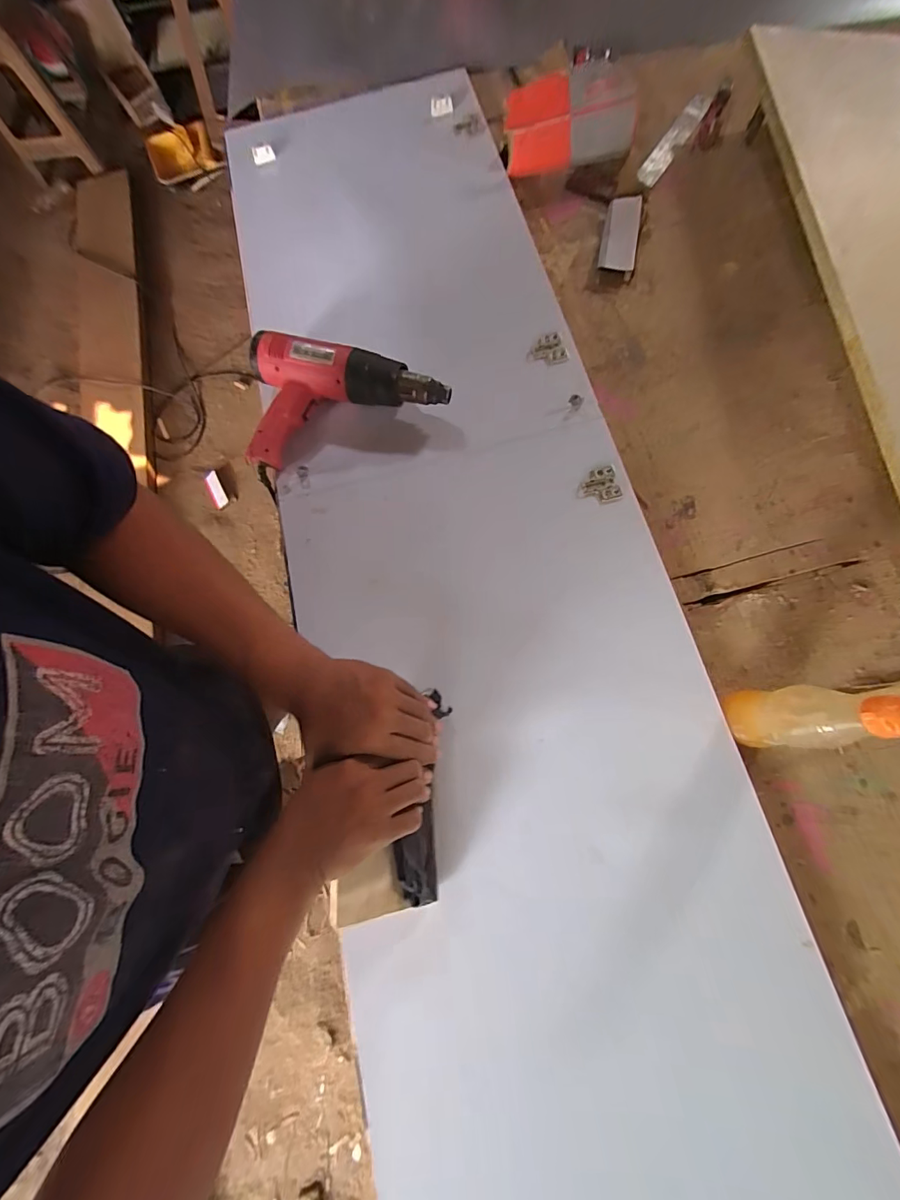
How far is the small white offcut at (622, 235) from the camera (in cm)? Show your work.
Edge pixels: (625, 196), (614, 273)
True size ≈ 12.5 cm
Size in pixels = √((625 - 614)² + (273 - 196)²) = 78 px
Focal length ≈ 430 px
Depth = focal length · true size / size in pixels = 430 · 12.5 / 78 = 68.9 cm
